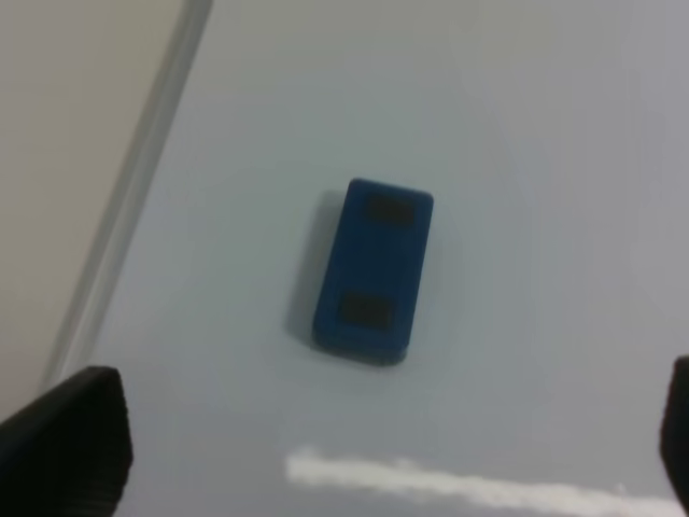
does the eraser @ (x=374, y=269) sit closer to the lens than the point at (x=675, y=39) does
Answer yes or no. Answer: Yes.
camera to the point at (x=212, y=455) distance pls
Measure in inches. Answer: 14.0 inches.
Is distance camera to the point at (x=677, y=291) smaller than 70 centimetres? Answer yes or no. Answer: Yes.
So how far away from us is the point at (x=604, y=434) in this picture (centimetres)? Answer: 37.2 centimetres.
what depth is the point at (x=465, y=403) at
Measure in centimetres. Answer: 37.7 centimetres.
